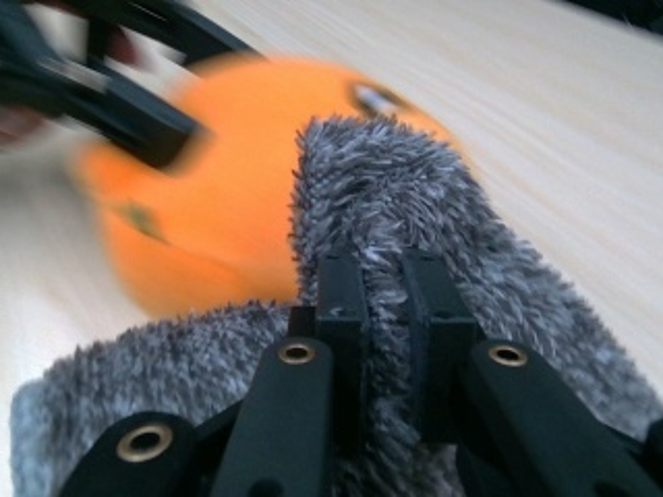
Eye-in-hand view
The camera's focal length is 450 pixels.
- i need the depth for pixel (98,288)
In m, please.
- 0.209 meters
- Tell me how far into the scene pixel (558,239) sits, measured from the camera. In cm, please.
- 23.7 centimeters
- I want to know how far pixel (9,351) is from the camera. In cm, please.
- 18.6 centimeters
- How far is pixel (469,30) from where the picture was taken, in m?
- 0.418 meters
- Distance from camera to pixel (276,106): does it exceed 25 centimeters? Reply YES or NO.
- NO
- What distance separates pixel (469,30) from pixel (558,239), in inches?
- 10.6 inches
